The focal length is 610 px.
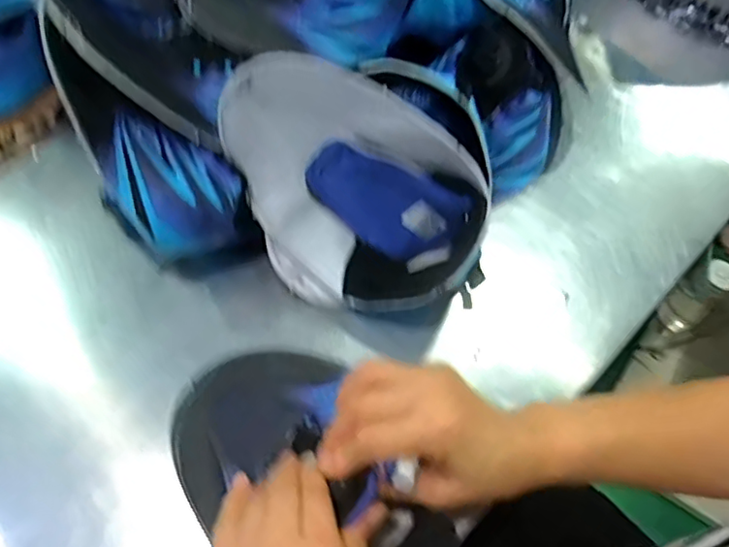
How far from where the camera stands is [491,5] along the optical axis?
51.4 centimetres

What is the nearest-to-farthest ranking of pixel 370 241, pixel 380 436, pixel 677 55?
pixel 380 436 → pixel 370 241 → pixel 677 55

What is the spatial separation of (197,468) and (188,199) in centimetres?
18.8

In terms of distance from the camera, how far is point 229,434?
1.417ft

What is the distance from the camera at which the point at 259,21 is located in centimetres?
49.5

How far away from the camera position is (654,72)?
74.4 centimetres

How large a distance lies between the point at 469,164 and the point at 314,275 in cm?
15.9

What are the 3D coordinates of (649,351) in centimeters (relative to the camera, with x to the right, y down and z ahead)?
(57.9, 15.8, 122.9)

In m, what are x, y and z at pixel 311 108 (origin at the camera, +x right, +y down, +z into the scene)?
(-0.035, -0.110, 0.402)

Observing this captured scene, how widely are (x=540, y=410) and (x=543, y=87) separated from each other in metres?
0.28

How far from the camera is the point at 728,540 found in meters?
0.25

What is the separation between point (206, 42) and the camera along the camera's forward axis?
489mm

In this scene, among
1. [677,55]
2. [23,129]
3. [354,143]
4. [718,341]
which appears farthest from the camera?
[718,341]

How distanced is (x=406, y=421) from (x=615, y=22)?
23.81 inches

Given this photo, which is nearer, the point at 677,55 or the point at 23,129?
the point at 23,129

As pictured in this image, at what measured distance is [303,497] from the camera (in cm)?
33.9

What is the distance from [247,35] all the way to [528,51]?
0.763 feet

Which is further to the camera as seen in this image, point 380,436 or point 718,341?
point 718,341

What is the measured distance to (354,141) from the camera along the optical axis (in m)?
0.41

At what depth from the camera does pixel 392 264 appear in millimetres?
489

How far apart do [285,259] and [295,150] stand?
0.09 meters

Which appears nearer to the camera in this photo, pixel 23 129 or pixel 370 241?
pixel 370 241

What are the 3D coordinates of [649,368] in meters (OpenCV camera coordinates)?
(0.572, 0.190, 1.217)
